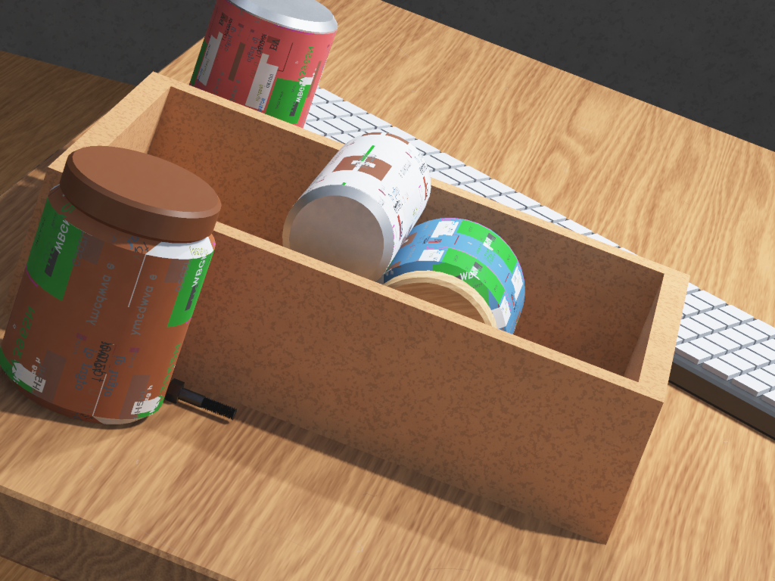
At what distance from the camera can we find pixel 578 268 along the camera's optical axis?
144.4cm

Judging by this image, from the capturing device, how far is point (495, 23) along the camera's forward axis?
4.863 m

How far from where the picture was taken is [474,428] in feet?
4.197

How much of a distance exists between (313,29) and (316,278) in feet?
0.800

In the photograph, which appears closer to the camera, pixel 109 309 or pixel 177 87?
pixel 109 309

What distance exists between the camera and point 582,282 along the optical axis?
4.744ft

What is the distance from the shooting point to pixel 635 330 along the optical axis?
1449 millimetres

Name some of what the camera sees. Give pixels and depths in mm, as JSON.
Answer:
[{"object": "jar", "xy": [110, 285], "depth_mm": 1191}, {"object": "bolt", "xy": [197, 399], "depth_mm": 1267}]

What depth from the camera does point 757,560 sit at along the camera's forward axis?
132.9 centimetres

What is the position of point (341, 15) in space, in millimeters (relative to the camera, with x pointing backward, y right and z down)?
(-2000, -33, -197)

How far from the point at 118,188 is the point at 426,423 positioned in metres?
0.192

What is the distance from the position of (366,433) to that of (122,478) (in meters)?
0.150

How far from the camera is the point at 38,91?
458.8 centimetres

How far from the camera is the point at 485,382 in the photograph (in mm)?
1272

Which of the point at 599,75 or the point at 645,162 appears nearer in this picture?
the point at 645,162

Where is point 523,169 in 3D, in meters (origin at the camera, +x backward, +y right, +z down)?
(-1.798, 0.087, -0.078)

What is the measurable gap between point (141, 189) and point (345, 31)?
2.561 ft

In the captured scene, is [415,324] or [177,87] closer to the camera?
[415,324]
